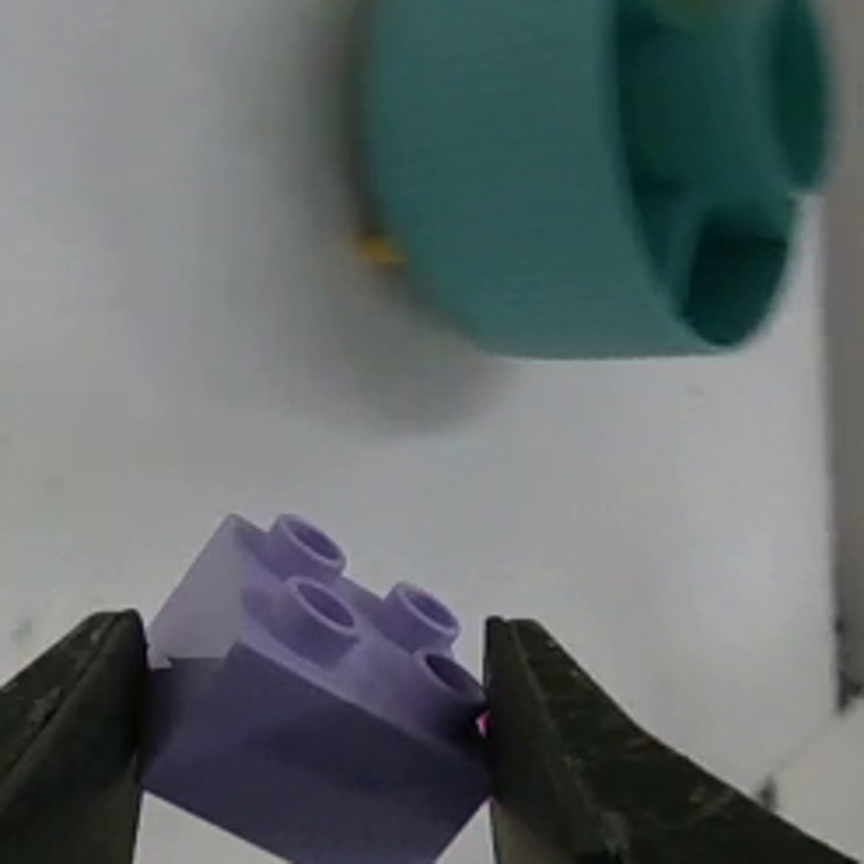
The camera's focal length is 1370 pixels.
- If the image were cropped to keep only x < width / 2, would the part of the teal tub at (x=582, y=106) be cut out?
1: no
2: yes
- 2
- If you covered the left half of this photo with your hand, would most of the teal tub at (x=582, y=106) still be visible?
1: yes
2: no
- 1
